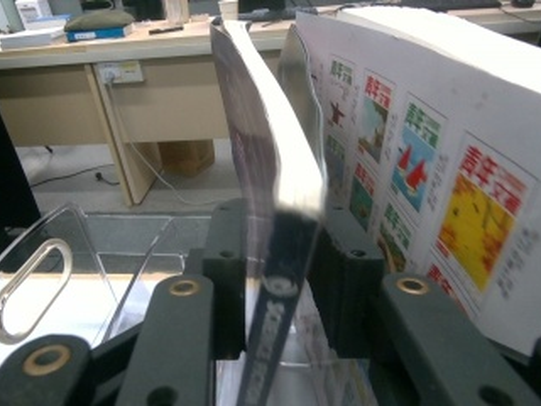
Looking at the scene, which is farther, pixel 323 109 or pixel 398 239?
pixel 323 109

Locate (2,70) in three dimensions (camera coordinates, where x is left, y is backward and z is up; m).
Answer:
(1.078, -1.398, 0.535)

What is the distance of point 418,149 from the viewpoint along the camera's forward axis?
11.3 cm

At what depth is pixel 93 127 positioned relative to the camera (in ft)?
5.04

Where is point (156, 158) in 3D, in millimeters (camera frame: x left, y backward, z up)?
(598, -1888, 234)

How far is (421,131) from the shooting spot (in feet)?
0.36

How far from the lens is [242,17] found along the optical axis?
1.56m

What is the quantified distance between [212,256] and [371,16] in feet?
0.49

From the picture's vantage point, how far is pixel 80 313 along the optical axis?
36.9 centimetres

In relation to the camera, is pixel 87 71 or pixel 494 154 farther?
pixel 87 71

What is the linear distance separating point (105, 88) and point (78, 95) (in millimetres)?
127

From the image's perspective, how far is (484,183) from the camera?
86 mm

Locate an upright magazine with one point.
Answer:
(271, 195)

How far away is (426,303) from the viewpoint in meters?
0.07

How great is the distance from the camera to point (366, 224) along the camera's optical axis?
0.16m

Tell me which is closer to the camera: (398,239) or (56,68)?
(398,239)

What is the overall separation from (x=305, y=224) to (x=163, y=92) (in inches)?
59.96

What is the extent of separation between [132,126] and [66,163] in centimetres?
91.4
